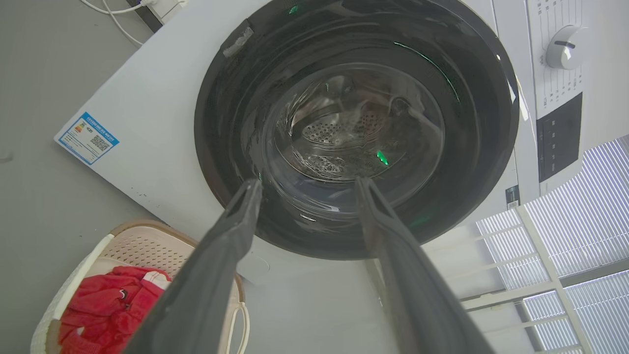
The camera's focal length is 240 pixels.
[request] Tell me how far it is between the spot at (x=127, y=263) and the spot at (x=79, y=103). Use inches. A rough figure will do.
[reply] 16 inches
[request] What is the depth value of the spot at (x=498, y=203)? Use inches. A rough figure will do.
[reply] 21 inches
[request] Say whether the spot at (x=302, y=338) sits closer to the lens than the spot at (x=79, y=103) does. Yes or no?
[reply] no
